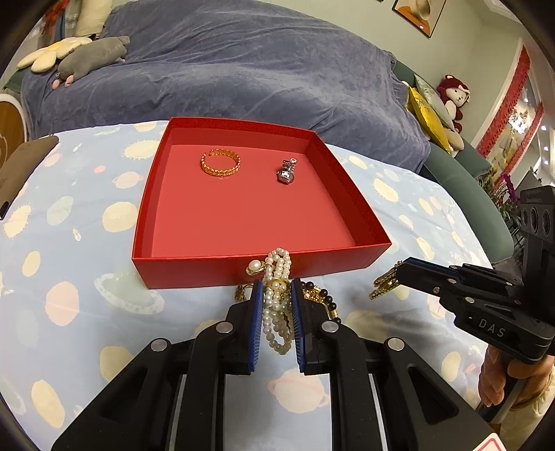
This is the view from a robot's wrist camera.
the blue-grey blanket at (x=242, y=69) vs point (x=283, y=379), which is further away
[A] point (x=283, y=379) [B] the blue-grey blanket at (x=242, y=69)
[B]

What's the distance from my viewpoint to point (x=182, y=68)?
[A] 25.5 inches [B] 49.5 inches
[A]

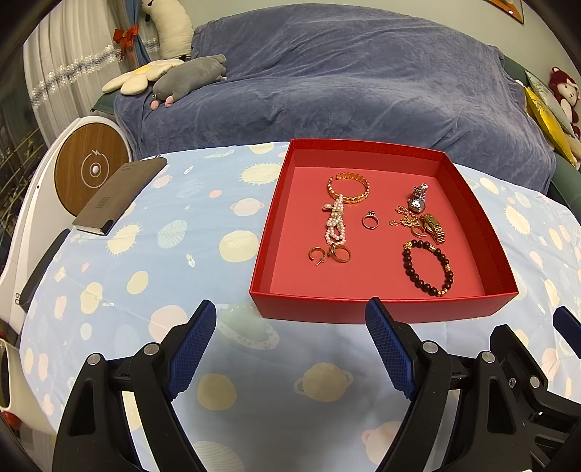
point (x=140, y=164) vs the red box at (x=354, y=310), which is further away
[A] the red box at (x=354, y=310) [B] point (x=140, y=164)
[B]

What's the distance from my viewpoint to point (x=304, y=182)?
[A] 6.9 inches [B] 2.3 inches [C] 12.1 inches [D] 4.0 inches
[C]

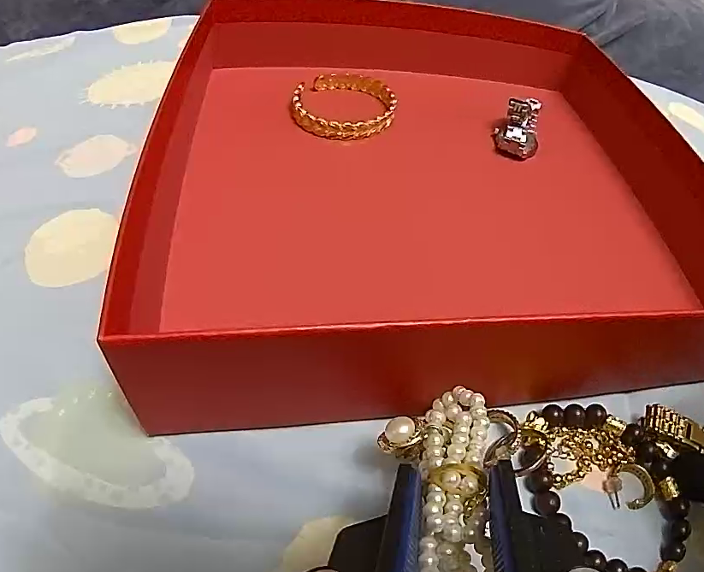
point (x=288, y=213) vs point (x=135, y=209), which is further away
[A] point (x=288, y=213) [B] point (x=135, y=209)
[A]

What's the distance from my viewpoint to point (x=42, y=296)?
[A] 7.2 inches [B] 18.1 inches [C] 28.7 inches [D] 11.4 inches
[A]

